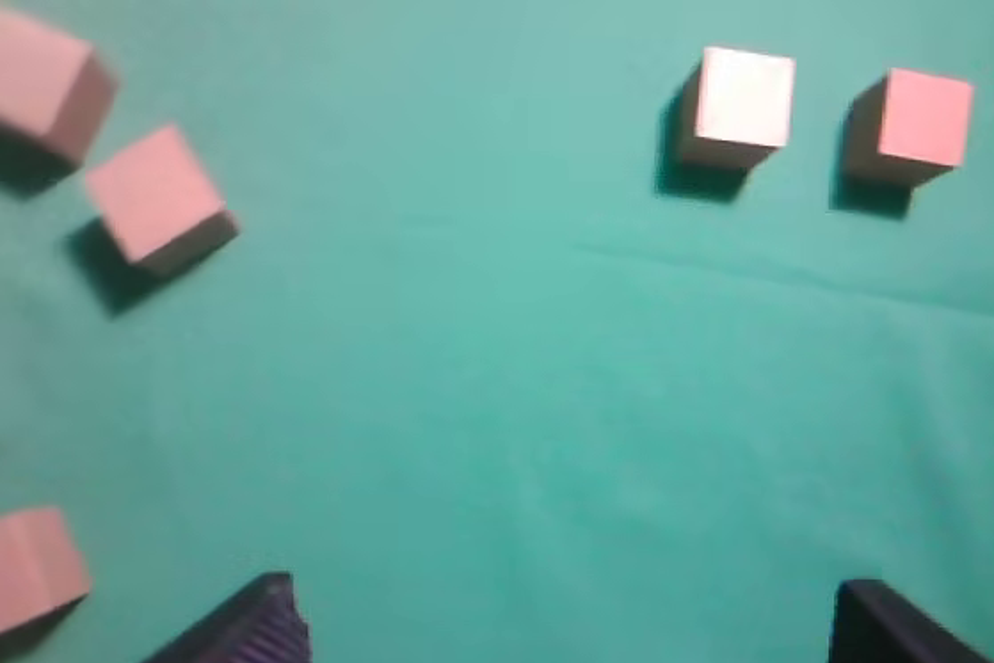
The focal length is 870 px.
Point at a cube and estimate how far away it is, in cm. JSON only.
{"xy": [164, 212], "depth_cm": 26.8}
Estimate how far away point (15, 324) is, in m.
0.282
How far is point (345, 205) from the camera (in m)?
0.305
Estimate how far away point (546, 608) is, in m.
0.308
